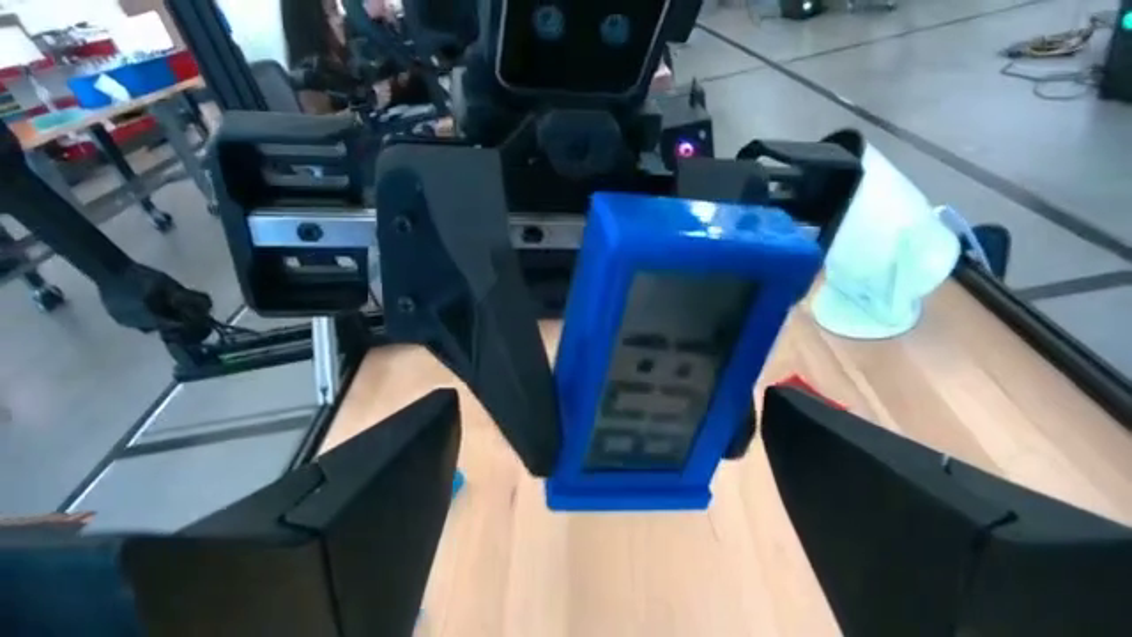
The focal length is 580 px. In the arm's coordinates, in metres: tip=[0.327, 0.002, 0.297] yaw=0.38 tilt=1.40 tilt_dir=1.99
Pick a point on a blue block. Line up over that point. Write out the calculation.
Blue block: at (673, 354)
Going straight down, the gripper lands at: (619, 412)
Gap right in the picture ≈ 0.012 m
Gap up in the picture ≈ -0.004 m
Picture right, in the arm's axes = (cos(yaw), sin(yaw)) = (cos(0.38), sin(0.38)) = (0.929, 0.371)
Picture up, in the arm's axes = (-sin(yaw), cos(yaw)) = (-0.371, 0.929)
Move = gap right × picture right + gap up × picture up = 0.012 × (0.929, 0.371) + (-0.004) × (-0.371, 0.929) = (0.013, 0.001) m
Target = tip + move = (0.327, 0.002) + (0.013, 0.001) = (0.340, 0.003) m
Distance to move = √(0.013² + 0.001²) = 0.013 m
Already lined up (within 0.02 m)? 0.013 < 0.02, so yes
